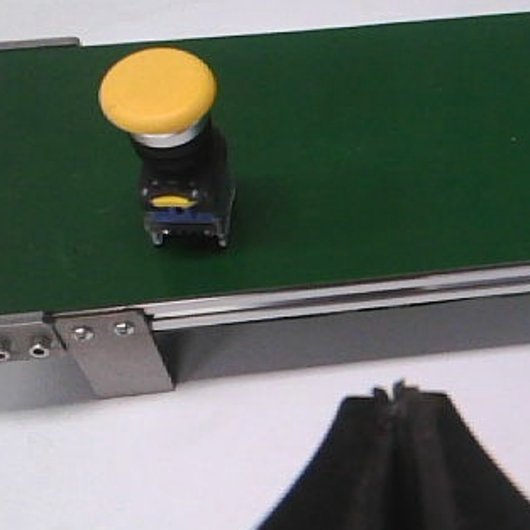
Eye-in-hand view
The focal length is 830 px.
> Before I do anything, I need to know how wide the yellow button located at (x=160, y=88) is. I need it in millimetres.
~38mm
> How far is the yellow button located at (x=160, y=88) from me, looking through this camera? I need it in millimetres.
~287mm
